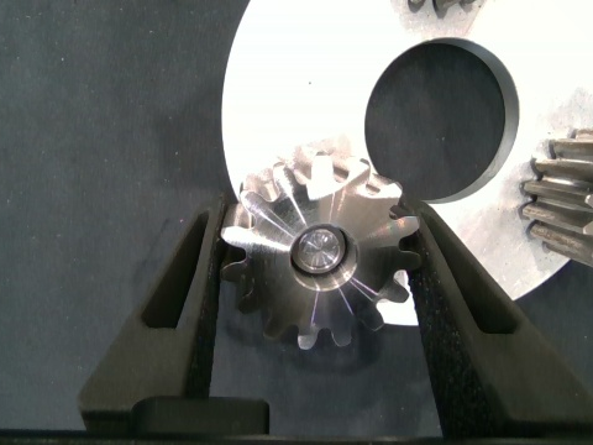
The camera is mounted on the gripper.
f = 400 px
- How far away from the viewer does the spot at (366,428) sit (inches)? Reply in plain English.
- It's about 6.0 inches away.
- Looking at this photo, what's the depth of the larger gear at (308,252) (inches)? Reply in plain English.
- Looks like 4.1 inches.
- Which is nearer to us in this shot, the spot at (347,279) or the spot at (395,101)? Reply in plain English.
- The closer one is the spot at (347,279).
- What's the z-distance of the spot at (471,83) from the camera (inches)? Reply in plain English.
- Looks like 5.0 inches.
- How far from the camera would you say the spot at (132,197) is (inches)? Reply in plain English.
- It's 4.7 inches away.
